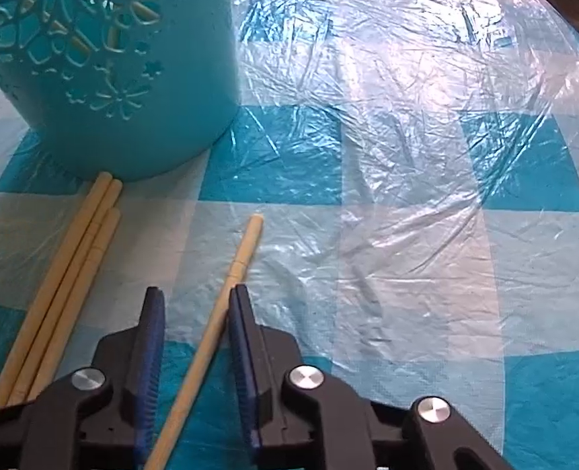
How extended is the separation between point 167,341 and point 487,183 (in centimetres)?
13.3

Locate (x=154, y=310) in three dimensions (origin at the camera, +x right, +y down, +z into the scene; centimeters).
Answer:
(-3.7, 2.1, 10.9)

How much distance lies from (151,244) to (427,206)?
0.104 m

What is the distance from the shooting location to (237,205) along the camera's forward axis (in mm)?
154

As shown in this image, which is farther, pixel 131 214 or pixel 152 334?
pixel 131 214

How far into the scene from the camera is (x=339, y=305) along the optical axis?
131mm

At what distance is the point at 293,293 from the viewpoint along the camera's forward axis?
0.134 meters

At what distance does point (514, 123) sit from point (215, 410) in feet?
0.563

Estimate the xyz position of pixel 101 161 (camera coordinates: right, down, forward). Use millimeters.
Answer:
(-74, -29, 151)

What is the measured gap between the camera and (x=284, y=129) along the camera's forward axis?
175 mm

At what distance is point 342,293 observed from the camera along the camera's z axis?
0.133m

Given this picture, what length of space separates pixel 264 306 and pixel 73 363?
6.7cm

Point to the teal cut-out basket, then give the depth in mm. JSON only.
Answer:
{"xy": [78, 6], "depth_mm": 93}

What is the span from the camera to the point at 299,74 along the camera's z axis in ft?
0.638

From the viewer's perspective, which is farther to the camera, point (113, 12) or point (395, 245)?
point (395, 245)

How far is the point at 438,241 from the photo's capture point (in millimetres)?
141

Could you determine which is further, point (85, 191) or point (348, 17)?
point (348, 17)

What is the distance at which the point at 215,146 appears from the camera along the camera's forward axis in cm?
17.2
